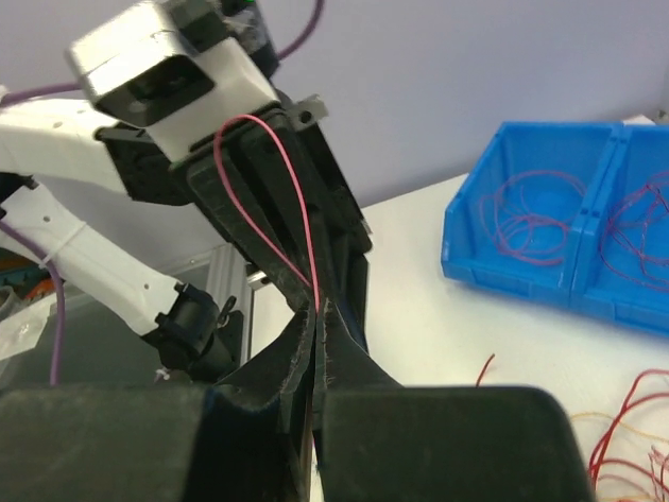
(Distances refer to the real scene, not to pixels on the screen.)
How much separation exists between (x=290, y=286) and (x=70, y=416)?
0.16 m

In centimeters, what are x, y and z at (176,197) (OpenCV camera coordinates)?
(-11.4, -3.8, 30.3)

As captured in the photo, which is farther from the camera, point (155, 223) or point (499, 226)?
point (155, 223)

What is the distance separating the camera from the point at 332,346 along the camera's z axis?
0.10 metres

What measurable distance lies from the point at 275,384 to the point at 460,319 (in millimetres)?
485

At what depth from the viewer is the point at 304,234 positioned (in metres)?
0.19

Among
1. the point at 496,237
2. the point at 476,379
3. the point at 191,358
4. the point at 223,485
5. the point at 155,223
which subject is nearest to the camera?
the point at 223,485

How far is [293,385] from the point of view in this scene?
2.97 inches

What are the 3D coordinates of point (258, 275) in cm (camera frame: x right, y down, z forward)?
(-4.6, 1.5, 25.6)

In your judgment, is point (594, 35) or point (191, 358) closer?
point (191, 358)

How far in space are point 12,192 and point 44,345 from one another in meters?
0.50

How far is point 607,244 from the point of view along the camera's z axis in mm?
525

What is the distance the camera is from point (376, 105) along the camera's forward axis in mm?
659

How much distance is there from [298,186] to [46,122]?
238 millimetres

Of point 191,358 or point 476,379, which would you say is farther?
point 191,358

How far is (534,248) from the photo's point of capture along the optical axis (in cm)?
56.2

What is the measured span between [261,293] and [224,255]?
6.13 inches

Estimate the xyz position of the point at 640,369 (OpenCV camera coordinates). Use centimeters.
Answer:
(30.9, 12.0, 41.7)

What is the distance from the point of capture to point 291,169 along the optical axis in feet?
0.60

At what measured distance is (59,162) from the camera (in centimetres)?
31.8

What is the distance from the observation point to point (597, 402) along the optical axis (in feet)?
1.34

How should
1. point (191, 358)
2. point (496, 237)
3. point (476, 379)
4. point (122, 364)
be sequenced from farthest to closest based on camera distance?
point (122, 364)
point (496, 237)
point (191, 358)
point (476, 379)

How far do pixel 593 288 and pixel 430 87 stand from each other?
14.93 inches
